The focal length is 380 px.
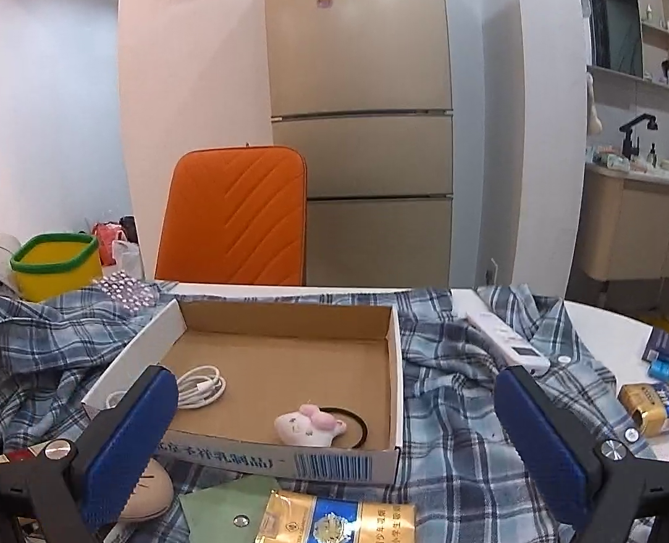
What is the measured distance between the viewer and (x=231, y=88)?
1473 millimetres

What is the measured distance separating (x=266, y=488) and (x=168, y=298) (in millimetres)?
325

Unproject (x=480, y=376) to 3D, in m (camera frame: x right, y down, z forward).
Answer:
(0.128, 0.094, 0.310)

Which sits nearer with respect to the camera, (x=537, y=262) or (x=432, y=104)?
(x=432, y=104)

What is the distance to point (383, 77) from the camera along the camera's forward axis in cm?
94.7

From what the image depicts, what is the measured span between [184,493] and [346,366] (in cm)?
18.8

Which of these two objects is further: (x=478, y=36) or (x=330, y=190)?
(x=478, y=36)

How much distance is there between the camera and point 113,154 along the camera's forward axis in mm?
2878

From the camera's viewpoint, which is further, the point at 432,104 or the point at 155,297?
the point at 432,104

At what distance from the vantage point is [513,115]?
1.102 metres

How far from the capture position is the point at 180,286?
1.742 ft

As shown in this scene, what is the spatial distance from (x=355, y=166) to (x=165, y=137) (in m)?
1.064

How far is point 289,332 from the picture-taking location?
39.4 centimetres

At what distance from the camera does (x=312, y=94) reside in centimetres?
98.6

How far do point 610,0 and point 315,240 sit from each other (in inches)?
70.02

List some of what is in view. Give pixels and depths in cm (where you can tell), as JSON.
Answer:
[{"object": "open cardboard box", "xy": [393, 348]}, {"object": "pink plush hair tie", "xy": [310, 426]}, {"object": "crumpled blue plaid shirt", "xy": [461, 398], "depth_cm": 29.8}, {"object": "green pouch", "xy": [227, 521], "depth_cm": 19.4}, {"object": "white cable", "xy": [202, 389]}, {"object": "gold-blue pack", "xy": [335, 537], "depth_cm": 16.9}]

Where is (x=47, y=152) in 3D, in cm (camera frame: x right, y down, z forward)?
(-221.9, -89.6, 219.5)

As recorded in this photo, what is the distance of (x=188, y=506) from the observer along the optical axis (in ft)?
0.674
